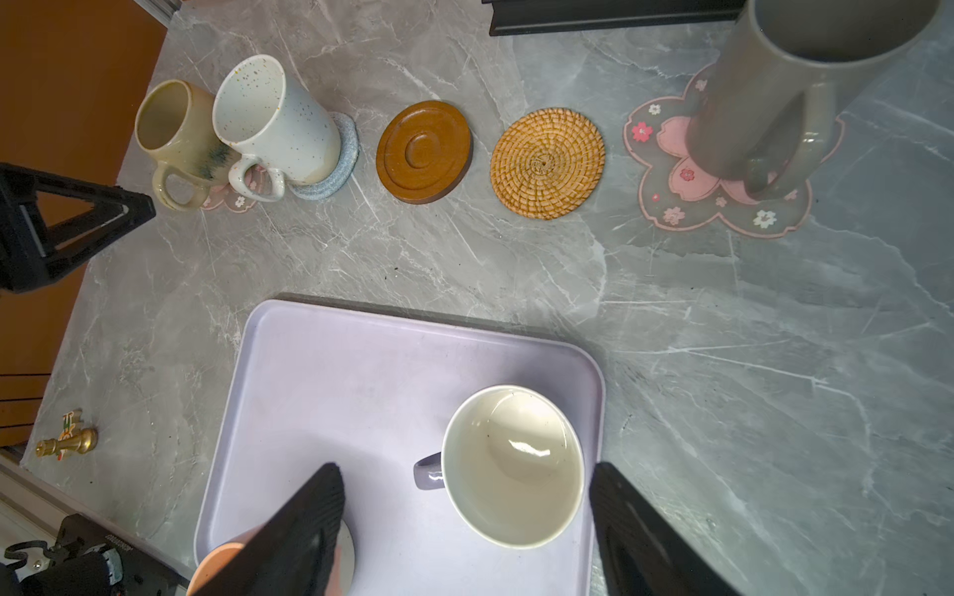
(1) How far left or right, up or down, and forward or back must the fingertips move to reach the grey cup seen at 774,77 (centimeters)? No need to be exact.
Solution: Right: 18 cm; up: 10 cm; forward: 15 cm
